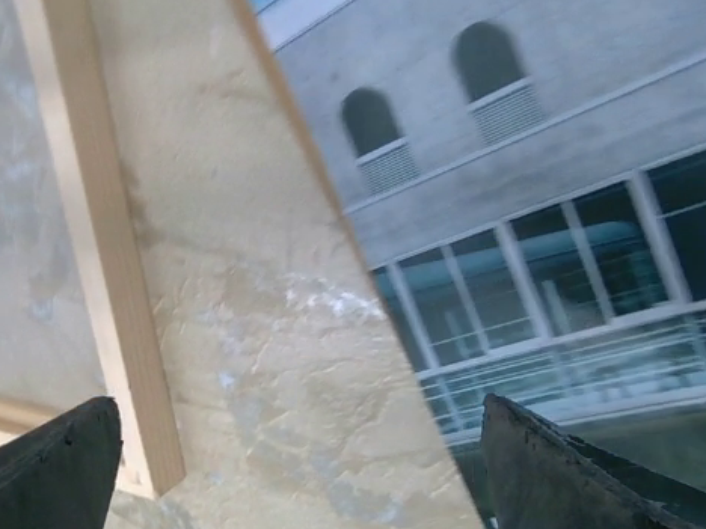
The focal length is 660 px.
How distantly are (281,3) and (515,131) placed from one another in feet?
0.258

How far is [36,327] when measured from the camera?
0.311 m

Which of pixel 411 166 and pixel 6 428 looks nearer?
pixel 411 166

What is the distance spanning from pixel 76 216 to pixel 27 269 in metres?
0.077

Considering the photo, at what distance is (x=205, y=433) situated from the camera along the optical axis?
0.909 ft

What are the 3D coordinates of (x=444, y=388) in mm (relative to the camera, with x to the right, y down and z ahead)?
(29, 40, 212)

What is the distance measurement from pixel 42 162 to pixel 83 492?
0.645 feet

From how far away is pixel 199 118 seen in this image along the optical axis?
229mm

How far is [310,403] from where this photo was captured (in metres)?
0.245

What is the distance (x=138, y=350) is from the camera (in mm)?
264

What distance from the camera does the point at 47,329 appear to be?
30.8cm

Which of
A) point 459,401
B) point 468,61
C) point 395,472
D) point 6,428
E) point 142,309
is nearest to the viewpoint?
point 468,61

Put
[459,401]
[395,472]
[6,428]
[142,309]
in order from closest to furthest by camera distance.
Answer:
[459,401] → [395,472] → [142,309] → [6,428]

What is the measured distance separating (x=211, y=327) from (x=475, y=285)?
112 millimetres

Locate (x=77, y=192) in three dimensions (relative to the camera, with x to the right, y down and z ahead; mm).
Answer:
(-104, -27, 240)

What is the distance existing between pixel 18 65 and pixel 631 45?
229mm

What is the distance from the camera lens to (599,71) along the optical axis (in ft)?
0.542

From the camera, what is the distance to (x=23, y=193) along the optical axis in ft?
0.936

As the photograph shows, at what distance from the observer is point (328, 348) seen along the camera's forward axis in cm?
23.3

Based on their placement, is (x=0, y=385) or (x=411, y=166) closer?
(x=411, y=166)

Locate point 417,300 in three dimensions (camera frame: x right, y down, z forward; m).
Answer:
(0.019, 0.011, 0.206)

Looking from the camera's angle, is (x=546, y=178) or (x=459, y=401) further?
(x=459, y=401)

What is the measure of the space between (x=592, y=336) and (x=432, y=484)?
82 mm
